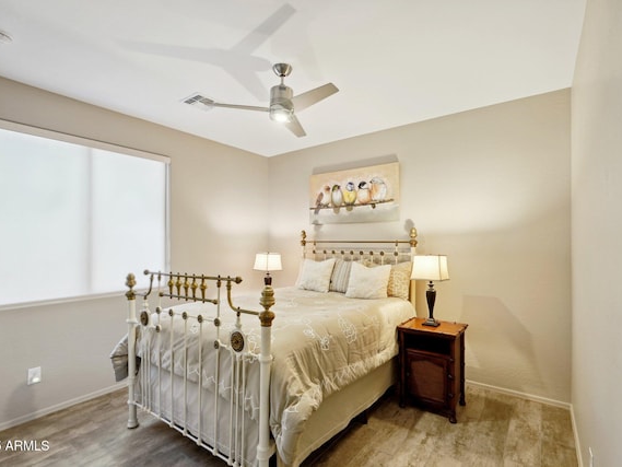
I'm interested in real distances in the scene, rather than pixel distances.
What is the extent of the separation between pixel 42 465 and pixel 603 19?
12.8ft

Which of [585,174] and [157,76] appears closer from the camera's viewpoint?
[585,174]

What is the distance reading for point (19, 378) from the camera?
2.72m

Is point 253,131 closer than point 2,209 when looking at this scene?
No

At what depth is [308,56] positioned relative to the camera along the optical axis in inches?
92.6

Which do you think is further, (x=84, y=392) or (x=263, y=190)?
(x=263, y=190)

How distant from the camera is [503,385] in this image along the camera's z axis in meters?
3.04

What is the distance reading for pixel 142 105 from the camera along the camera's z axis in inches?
127

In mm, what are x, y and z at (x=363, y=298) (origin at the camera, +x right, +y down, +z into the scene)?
(522, 638, 3226)

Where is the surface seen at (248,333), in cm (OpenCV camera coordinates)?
(-37, 60, 199)

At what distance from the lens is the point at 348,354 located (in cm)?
230

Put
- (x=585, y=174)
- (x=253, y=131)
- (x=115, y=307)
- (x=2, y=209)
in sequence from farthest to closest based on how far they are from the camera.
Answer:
(x=253, y=131) > (x=115, y=307) > (x=2, y=209) > (x=585, y=174)

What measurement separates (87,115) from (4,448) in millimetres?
2738

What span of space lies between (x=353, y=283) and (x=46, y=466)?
2621mm

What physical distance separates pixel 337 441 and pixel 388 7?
283cm

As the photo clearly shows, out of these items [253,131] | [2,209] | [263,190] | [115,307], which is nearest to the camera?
[2,209]

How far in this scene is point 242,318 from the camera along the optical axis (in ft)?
7.68

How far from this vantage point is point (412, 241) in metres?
3.50

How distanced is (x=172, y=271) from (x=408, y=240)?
270 cm

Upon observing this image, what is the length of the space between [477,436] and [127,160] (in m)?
4.00

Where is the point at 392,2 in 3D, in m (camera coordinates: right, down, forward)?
(0.46, -1.30, 1.83)

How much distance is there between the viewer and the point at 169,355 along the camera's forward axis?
7.43ft

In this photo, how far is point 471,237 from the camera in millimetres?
3233
